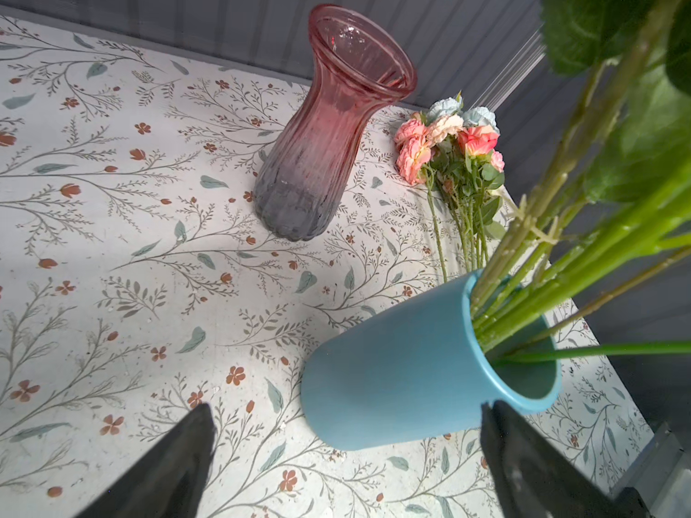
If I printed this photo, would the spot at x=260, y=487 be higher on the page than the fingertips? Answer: No.
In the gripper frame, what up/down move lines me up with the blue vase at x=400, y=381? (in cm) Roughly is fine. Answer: It's 6 cm down.
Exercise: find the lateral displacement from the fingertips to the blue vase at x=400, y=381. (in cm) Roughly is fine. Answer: For the blue vase at x=400, y=381: 3 cm right.
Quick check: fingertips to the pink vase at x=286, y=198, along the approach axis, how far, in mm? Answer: Around 252 mm to go.
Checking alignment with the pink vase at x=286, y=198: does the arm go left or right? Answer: It's left for the pink vase at x=286, y=198.
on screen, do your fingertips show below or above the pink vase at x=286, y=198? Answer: In the picture, the fingertips are below the pink vase at x=286, y=198.
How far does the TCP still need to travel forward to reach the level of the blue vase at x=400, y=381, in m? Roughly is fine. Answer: The blue vase at x=400, y=381 is 0.07 m ahead.
